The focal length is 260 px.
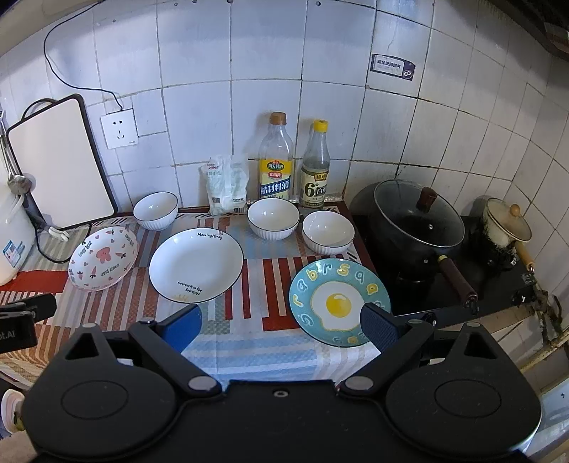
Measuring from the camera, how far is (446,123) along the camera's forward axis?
0.574 metres

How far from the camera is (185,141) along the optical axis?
562 mm

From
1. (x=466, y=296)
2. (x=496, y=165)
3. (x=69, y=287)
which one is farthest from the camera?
(x=496, y=165)

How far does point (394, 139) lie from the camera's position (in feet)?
2.009

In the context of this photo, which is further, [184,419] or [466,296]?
[466,296]

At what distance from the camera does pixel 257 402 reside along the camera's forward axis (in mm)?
52

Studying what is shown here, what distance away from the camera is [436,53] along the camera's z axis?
1.408 feet

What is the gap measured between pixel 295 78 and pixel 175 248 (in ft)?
1.500

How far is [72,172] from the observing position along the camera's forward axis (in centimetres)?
51.4

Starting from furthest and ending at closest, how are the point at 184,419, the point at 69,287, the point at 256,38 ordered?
the point at 69,287 → the point at 256,38 → the point at 184,419

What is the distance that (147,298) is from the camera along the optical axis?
1.606 feet

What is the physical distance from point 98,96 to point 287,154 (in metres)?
0.470

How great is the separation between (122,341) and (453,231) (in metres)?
0.648

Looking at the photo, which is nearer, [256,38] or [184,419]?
[184,419]

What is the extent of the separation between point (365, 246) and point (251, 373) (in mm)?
411

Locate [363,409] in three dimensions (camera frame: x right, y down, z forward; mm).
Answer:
(18, 36, 48)

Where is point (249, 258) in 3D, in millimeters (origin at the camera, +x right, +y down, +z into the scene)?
(-65, 26, 577)

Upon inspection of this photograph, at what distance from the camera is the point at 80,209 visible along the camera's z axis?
0.597 meters

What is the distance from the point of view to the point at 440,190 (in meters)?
0.747

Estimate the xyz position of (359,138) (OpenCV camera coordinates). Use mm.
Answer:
(199, -271, 605)

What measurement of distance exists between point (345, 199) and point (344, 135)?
203 mm

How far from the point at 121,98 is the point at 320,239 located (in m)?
0.569

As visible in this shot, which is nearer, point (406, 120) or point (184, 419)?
point (184, 419)
